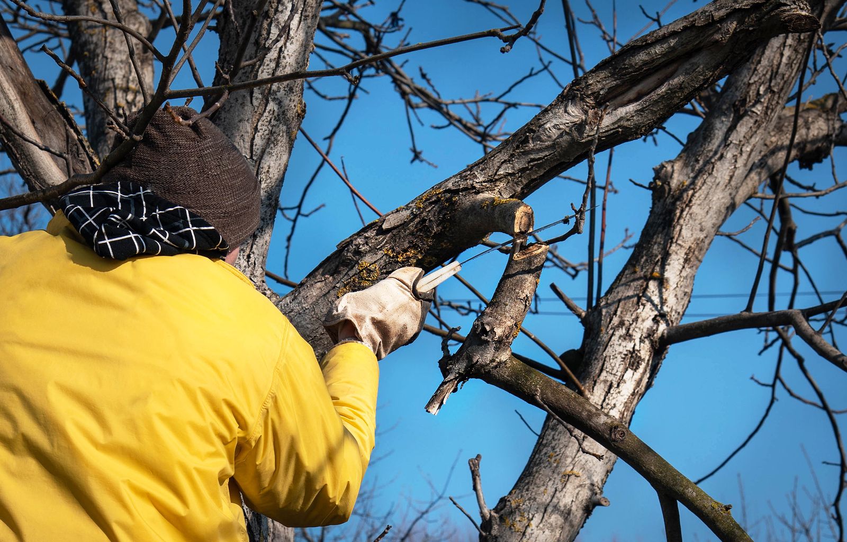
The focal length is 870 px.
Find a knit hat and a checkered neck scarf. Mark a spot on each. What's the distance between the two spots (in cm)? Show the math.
Knit hat: at (195, 173), depth ~ 125.8 cm
Checkered neck scarf: at (138, 223), depth ~ 117.0 cm
Difference in the image plane ~ 9.4 cm
Depth difference = 125.8 - 117.0 = 8.8 cm
Straight-line distance = sqrt(difference in the image plane**2 + depth difference**2) = sqrt(9.4**2 + 8.8**2) = 12.9 cm
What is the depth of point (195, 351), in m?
1.13
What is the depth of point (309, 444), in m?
1.21
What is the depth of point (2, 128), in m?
1.92
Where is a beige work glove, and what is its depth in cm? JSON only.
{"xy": [383, 312], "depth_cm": 150.9}
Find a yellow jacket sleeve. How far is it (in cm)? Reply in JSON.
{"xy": [311, 435], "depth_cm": 120.9}
